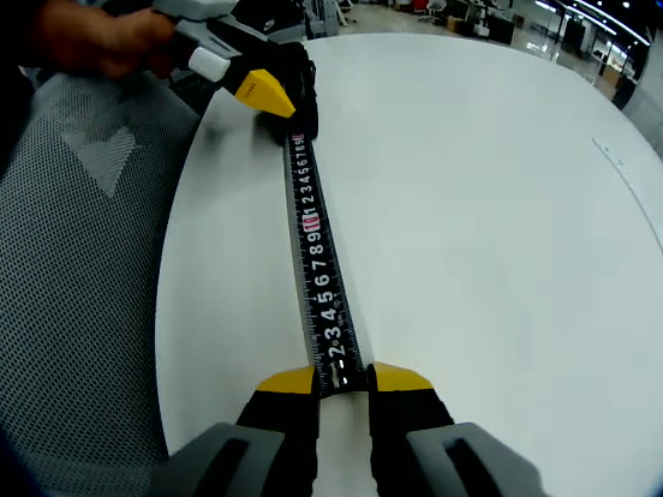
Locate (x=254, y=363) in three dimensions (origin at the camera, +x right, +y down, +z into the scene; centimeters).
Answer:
(-4.6, 6.7, 13.4)

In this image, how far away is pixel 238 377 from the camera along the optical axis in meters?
0.131

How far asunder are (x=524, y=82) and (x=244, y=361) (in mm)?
582

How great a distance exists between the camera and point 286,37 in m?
0.744

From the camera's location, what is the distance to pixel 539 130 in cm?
21.7

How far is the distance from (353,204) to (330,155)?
0.194 feet

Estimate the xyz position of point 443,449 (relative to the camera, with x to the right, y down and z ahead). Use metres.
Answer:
(0.028, 0.053, 0.046)

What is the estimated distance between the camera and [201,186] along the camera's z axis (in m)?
0.213

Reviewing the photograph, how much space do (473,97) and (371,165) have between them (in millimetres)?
206

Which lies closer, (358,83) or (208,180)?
(208,180)

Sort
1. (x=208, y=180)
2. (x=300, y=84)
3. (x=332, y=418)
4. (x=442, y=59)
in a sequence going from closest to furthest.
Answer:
(x=332, y=418) < (x=300, y=84) < (x=208, y=180) < (x=442, y=59)

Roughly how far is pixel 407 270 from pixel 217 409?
0.148 meters

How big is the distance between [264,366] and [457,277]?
0.129 m

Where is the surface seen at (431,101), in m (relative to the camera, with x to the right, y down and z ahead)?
(0.116, -0.174, 0.246)

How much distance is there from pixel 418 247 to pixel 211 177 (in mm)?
193

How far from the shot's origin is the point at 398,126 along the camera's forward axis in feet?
0.733

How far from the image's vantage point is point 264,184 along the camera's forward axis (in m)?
0.202

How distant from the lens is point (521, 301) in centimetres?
13.1

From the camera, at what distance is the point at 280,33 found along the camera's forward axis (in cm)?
71.7

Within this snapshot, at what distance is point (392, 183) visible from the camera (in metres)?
0.188

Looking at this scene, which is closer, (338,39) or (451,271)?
(451,271)

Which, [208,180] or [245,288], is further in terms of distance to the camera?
[208,180]

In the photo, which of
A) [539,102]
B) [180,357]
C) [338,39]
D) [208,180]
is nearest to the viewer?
[180,357]
